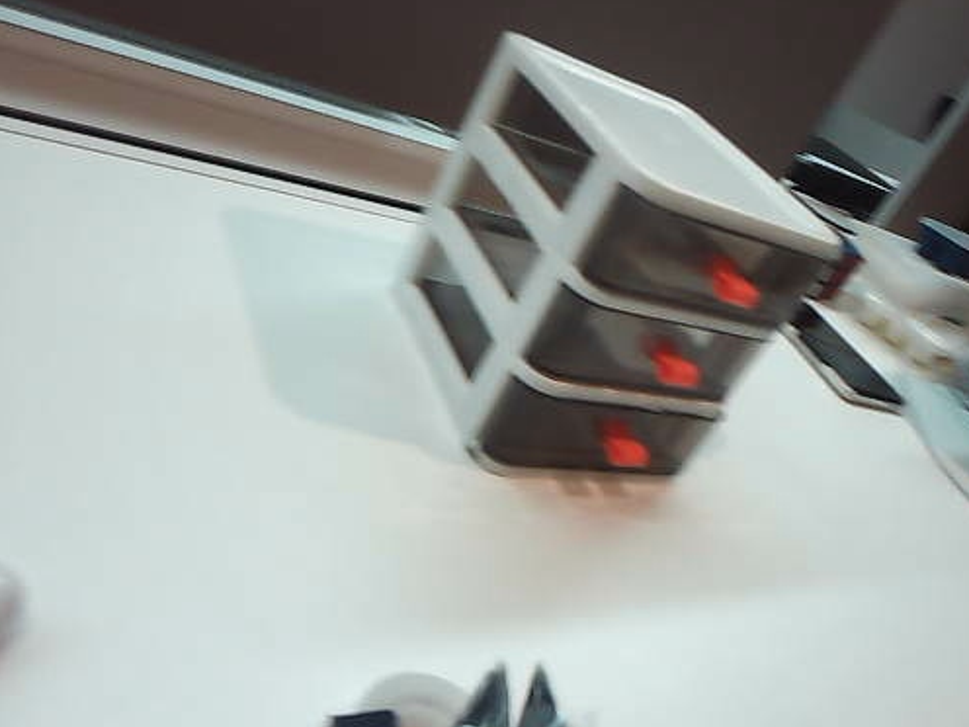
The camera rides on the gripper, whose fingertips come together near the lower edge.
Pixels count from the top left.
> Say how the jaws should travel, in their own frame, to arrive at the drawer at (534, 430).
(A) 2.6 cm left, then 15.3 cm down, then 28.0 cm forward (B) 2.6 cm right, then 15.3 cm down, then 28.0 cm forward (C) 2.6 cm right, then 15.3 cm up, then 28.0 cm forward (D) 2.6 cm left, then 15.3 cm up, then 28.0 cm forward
(A) 2.6 cm left, then 15.3 cm down, then 28.0 cm forward
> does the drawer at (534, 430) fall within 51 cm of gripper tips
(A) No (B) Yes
(B) Yes
